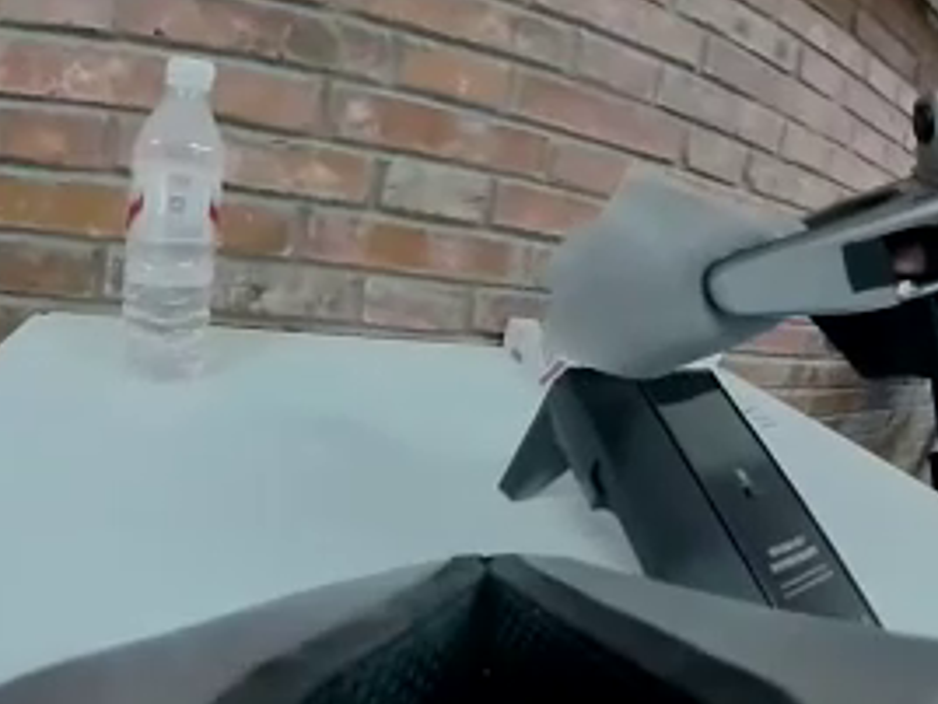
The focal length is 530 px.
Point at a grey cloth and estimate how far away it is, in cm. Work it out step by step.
Position in the image: (628, 306)
Endpoints: (641, 376), (697, 195)
Apparent size = √((697 − 641)² + (376 − 195)²) = 189 px
Actual size ≈ 9.1 cm
Distance from the camera = focal length × actual size ÷ apparent size = 530 × 9.1 ÷ 189 = 25.5 cm
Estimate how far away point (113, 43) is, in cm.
37.5
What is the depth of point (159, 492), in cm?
24.8
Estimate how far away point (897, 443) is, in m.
1.16
